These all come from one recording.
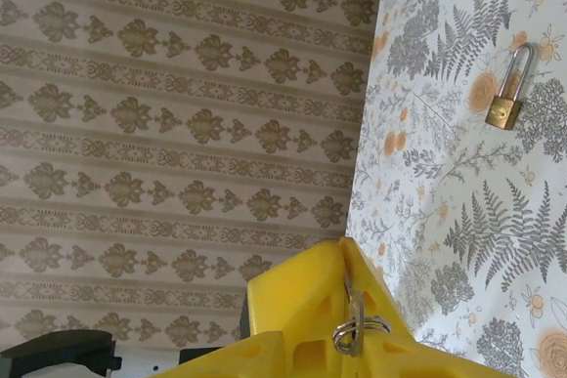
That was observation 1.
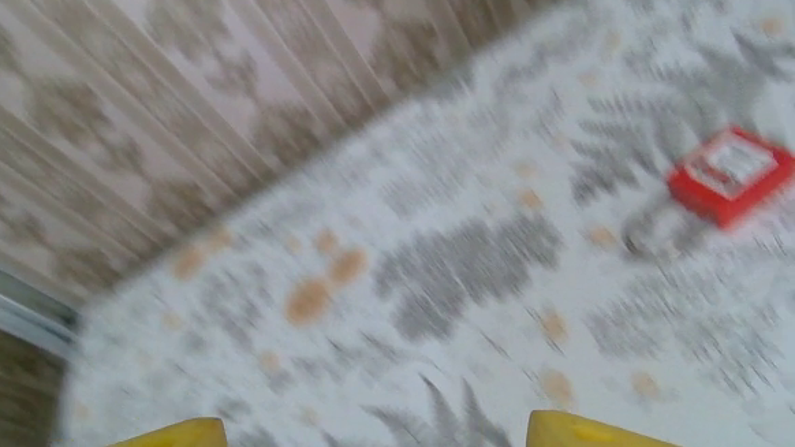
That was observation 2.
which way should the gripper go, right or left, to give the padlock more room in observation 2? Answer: left
